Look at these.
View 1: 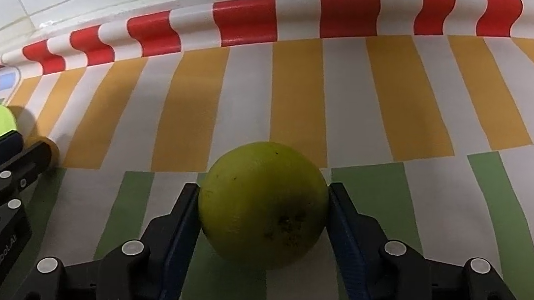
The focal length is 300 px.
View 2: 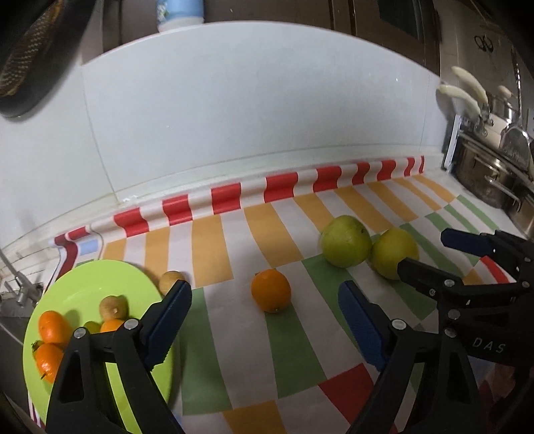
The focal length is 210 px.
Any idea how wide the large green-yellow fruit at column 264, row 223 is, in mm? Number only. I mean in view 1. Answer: 47
